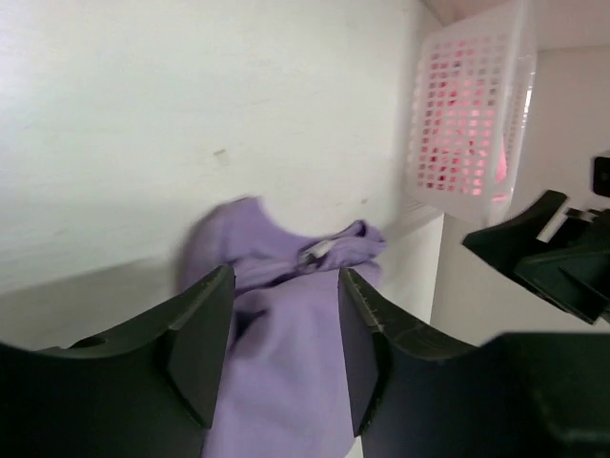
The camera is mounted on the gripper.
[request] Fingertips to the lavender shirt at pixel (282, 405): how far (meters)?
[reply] ~0.133 m
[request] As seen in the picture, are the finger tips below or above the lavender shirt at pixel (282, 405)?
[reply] above
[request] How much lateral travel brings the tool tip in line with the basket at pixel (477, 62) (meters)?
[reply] 0.195 m to the right
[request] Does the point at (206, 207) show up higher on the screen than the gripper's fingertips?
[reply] yes
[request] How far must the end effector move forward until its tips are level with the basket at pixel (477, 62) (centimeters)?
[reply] ~31.0 cm
